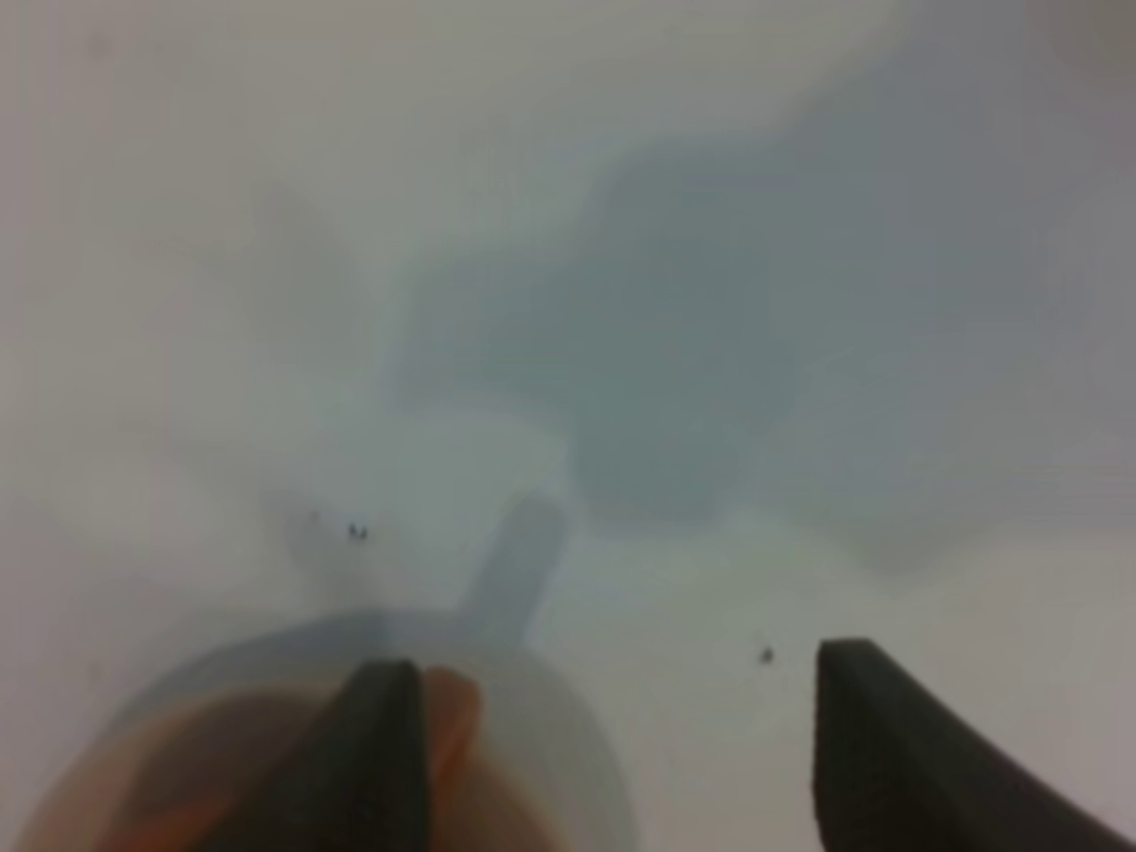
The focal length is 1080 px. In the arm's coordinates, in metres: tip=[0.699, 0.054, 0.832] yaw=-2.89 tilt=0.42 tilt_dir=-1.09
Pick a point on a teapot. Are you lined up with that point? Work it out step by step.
Teapot: at (178, 781)
Spot straight below the gripper: (611, 600)
Error right in the image ≈ -0.077 m
Error up in the image ≈ -0.033 m
Image right, in the arm's axes = (cos(yaw), sin(yaw)) = (cos(-2.89), sin(-2.89)) = (-0.969, -0.249)
Image up, in the arm's axes = (-sin(yaw), cos(yaw)) = (0.249, -0.969)
Move = error right · image right + error up · image up = -0.077 · (-0.969, -0.249) + (-0.033) · (0.249, -0.969) = (0.066, 0.051) m
New position = tip + move = (0.699, 0.054) + (0.066, 0.051) = (0.765, 0.105) m
Distance to move = √(0.066² + 0.051²) = 0.083 m
Lined up (within 0.02 m)? 0.083 ≥ 0.02, so no
